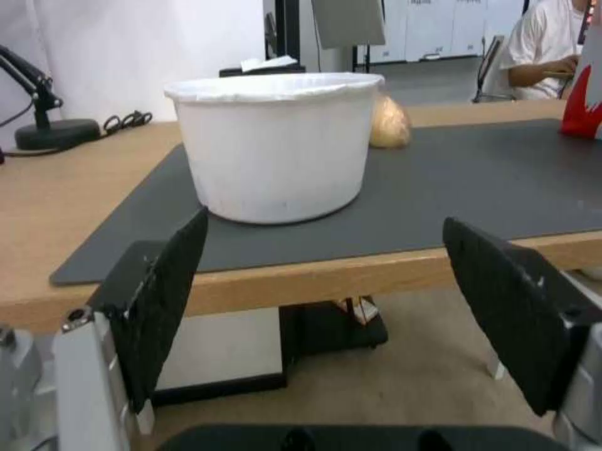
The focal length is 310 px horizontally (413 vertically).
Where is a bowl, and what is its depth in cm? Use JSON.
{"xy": [275, 151], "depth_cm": 25.7}
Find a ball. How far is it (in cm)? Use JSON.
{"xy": [388, 121], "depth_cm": 48.0}
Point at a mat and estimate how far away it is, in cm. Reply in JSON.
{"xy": [469, 180], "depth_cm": 38.0}
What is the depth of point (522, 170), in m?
0.405
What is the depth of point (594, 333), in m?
0.070
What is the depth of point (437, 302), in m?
1.488
